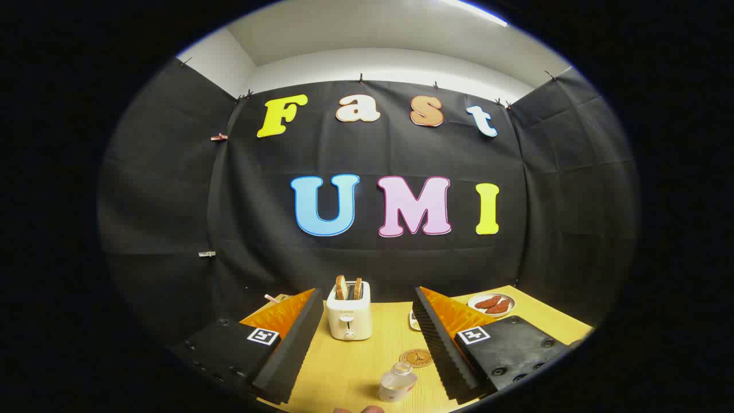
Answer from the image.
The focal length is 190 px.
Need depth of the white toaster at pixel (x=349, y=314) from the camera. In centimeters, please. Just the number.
43
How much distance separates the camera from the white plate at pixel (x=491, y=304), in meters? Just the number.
0.56
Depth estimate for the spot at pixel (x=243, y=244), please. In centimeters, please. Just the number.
76
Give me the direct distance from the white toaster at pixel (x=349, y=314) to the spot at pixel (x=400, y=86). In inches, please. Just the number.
55
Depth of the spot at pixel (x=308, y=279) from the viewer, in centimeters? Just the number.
78
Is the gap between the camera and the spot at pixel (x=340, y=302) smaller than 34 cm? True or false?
False
